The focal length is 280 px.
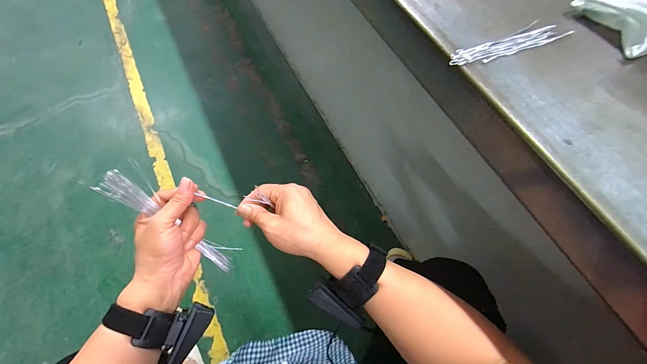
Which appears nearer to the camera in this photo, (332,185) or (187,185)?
(187,185)

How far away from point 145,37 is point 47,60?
14.58 inches

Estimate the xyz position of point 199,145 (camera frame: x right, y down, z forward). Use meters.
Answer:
(-0.426, -0.124, 0.962)

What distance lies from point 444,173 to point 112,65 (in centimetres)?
126.2

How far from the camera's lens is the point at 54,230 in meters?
0.818

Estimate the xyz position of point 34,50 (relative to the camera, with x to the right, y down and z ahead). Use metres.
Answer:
(-1.145, -0.522, 1.115)

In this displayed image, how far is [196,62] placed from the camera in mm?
1118

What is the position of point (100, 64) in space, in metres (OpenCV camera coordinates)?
(-0.868, -0.459, 1.096)

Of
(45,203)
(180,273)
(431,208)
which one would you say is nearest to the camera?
(180,273)

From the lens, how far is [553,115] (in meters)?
0.216

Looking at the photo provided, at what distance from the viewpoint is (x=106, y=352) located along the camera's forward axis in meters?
0.272

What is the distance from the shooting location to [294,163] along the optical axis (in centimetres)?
94.8

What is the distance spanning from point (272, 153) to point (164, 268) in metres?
0.674

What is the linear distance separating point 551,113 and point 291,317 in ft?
2.364

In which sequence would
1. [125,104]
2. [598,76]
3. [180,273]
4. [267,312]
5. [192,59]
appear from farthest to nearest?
[192,59], [125,104], [267,312], [180,273], [598,76]

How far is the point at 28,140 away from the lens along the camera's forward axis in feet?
3.083

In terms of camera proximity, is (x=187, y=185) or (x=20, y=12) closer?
(x=187, y=185)

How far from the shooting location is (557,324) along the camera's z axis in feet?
1.134

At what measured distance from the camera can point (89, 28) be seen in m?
1.163

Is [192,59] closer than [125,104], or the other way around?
[125,104]

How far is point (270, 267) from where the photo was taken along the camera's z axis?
804 millimetres

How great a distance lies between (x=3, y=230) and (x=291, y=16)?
1154mm

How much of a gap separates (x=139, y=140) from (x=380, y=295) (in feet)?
3.237
